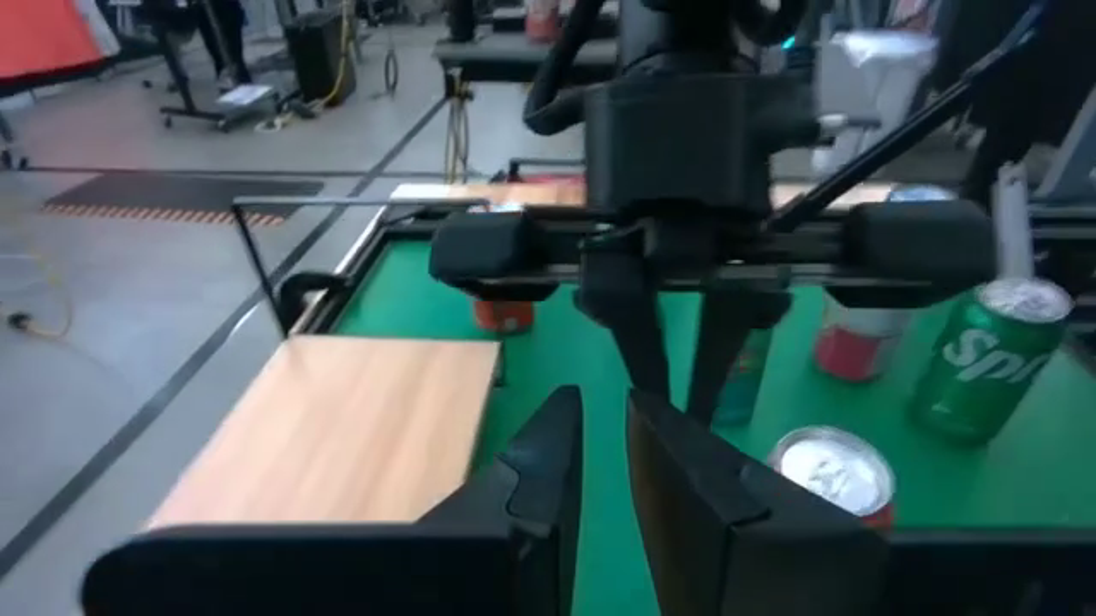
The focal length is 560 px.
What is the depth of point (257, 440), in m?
0.403
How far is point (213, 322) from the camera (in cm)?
200.8
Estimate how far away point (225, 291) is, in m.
2.159
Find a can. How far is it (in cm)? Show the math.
Pixel: (999, 341)
Edge pixels: (949, 435), (1031, 279)
Size in the image = sqrt((1031 - 949)^2 + (435 - 279)^2) = 176 px
True size: about 12.8 cm
Distance from the camera = focal length * true size / size in the image = 560 * 12.8 / 176 = 40.7 cm
